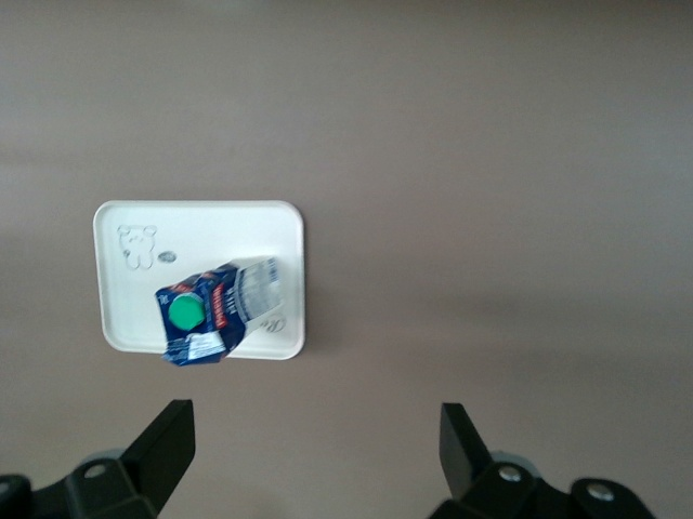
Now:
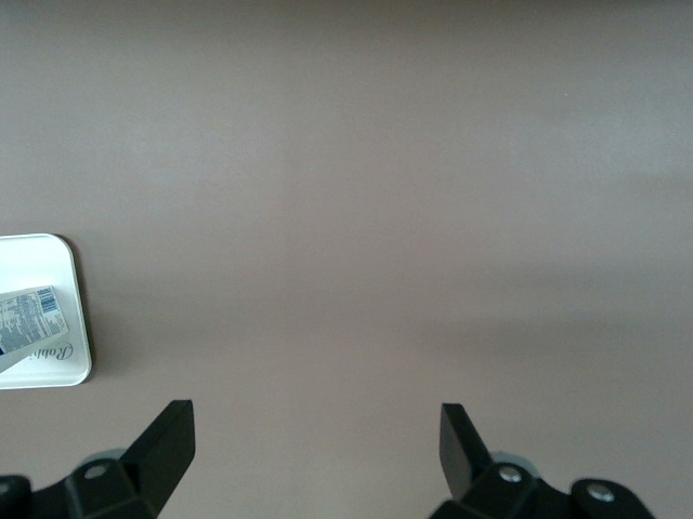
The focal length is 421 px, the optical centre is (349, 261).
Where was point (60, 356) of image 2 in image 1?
[271, 328]
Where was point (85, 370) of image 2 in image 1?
[295, 344]
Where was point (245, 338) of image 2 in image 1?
[469, 329]
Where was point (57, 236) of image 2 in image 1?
[292, 205]
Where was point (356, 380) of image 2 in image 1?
[584, 385]
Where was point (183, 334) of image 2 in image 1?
[404, 318]
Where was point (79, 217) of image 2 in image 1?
[314, 189]
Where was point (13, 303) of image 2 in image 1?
[253, 270]
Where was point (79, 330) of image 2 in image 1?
[297, 303]
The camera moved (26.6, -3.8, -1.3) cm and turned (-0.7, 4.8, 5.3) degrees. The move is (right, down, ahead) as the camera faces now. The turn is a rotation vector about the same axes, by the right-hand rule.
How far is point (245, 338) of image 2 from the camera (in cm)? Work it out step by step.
In image 1: (469, 329)
Lens distortion: small
Without the rotation = (469, 329) rotated by (0.7, -4.8, -5.3) degrees = (437, 313)
Parallax in x = 437 - 245 = 192 px
Pixels from centre = 437 - 349 = 88 px
Depth = (focal length * move right - pixels from centre * move ahead) / parallax = (421 * 26.6 - 88 * (-1.3)) / 192 = (11198.6 - (-114.4)) / 192 = 11313 / 192 = 58.9 cm
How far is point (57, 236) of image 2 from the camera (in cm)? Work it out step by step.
In image 1: (292, 205)
Lens distortion: small
Without the rotation = (292, 205) rotated by (0.7, -4.8, -5.3) degrees = (250, 206)
Parallax in x = 250 - 57 = 193 px
Pixels from centre = 250 - 349 = -99 px
Depth = (focal length * move right - pixels from centre * move ahead) / parallax = (421 * 26.6 - (-99) * (-1.3)) / 193 = (11198.6 - 128.7) / 193 = 11069.9 / 193 = 57.4 cm
